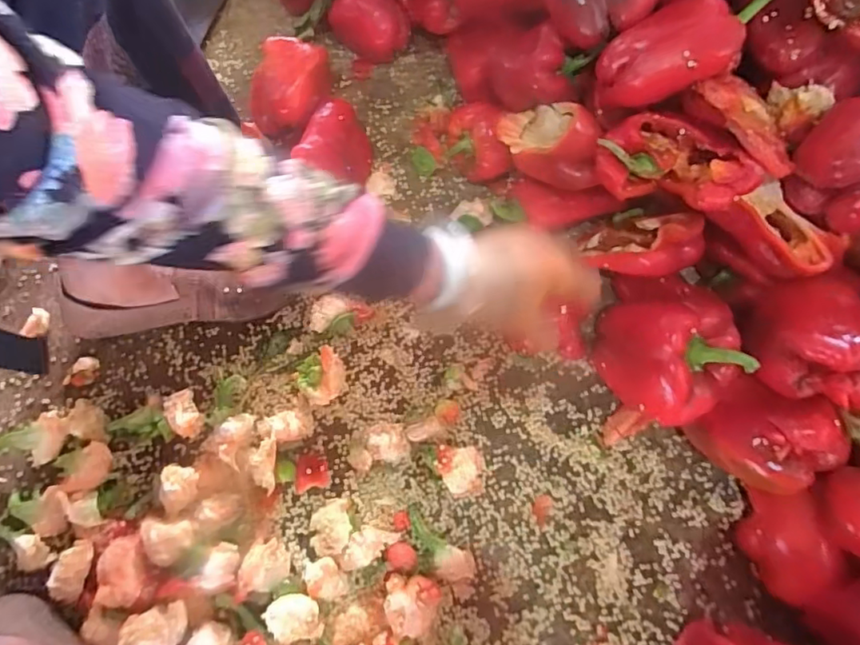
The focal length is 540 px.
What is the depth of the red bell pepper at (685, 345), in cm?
49.4
